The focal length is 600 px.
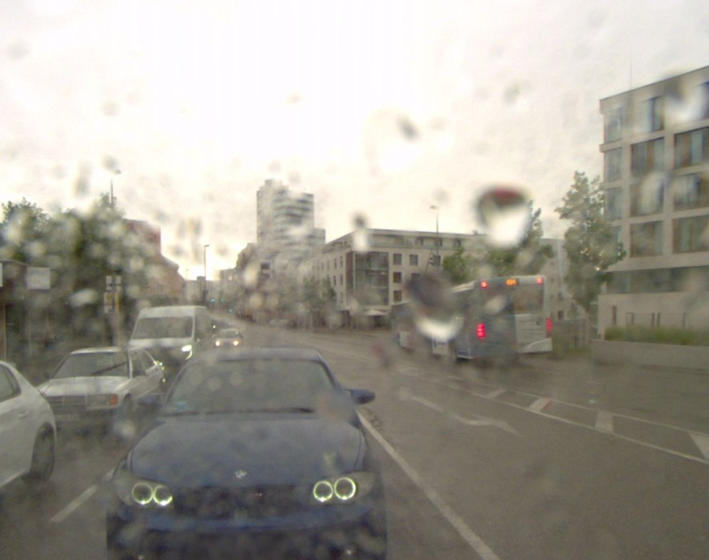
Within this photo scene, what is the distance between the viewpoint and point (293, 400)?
212 inches

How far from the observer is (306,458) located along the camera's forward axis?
375 centimetres

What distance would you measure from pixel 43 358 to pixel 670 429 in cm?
2716

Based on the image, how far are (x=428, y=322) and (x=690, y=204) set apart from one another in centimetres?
3172

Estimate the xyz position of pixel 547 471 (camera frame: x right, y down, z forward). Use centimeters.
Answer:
(211, 216, 690)

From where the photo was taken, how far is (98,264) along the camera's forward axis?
4309cm

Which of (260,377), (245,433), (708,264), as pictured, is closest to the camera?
(245,433)

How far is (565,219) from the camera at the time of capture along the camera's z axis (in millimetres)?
26042

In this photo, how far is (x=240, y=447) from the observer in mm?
3850

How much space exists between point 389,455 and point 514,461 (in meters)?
1.55

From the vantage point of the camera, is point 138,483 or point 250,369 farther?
point 250,369

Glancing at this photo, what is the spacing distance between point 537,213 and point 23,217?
36.3m

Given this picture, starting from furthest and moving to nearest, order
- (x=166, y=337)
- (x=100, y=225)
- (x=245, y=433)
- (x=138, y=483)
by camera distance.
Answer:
(x=100, y=225)
(x=166, y=337)
(x=245, y=433)
(x=138, y=483)

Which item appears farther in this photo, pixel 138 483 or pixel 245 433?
pixel 245 433

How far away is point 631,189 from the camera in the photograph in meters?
53.5

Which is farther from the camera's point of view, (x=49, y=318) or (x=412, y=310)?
(x=49, y=318)

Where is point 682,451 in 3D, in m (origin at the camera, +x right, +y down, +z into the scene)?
(4.11, 2.23, 8.12)

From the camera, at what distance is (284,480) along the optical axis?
11.1 ft

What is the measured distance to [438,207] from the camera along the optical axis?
45397 millimetres

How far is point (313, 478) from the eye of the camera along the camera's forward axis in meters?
3.48

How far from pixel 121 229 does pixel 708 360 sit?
39564 mm

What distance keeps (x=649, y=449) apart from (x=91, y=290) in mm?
38394

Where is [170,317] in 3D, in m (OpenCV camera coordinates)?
(-5.80, 1.18, 17.93)
